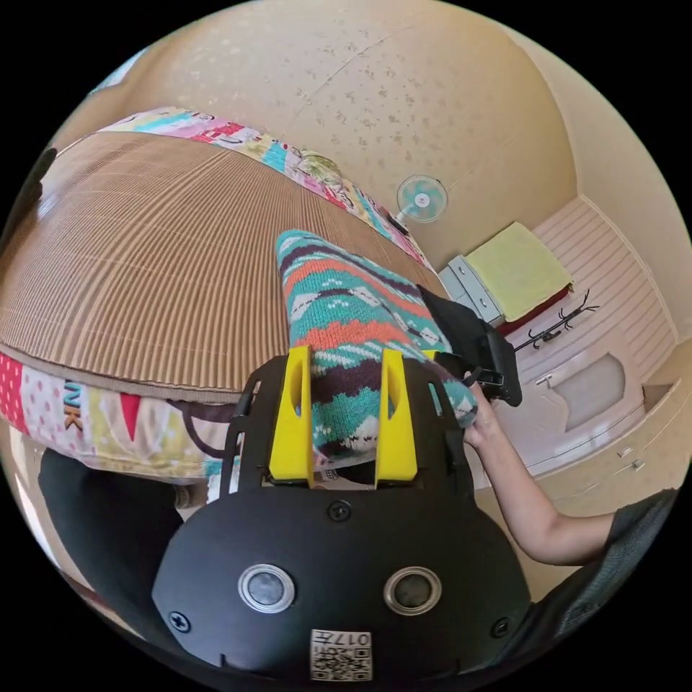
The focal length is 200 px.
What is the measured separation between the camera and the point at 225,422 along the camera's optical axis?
0.669 feet

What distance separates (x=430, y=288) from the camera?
113.5cm

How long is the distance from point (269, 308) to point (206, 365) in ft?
0.51

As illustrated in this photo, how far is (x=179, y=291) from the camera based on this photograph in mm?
225

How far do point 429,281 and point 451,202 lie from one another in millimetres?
1327

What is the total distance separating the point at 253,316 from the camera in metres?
0.30

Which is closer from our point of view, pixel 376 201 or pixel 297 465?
pixel 297 465

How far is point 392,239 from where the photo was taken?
1213mm

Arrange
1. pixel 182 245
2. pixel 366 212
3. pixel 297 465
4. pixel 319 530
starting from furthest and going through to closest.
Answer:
pixel 366 212
pixel 182 245
pixel 297 465
pixel 319 530

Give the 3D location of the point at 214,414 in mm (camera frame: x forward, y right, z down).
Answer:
(197, -154, 69)

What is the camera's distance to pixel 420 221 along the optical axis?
1.54 metres

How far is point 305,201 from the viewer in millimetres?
702

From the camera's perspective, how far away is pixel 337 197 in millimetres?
1025

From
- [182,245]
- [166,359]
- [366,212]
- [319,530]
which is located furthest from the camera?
[366,212]

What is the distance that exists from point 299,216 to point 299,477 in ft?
2.51

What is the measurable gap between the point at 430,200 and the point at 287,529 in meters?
1.99

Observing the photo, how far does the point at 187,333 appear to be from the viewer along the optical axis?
0.21 m

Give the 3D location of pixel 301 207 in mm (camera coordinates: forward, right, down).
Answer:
(650, -182, -564)

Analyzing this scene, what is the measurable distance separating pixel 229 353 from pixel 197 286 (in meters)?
0.13

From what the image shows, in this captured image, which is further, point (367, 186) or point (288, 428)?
point (367, 186)

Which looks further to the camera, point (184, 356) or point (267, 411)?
point (184, 356)

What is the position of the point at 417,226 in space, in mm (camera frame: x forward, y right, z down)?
(1880, 741, -1380)

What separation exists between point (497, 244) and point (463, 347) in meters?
2.46
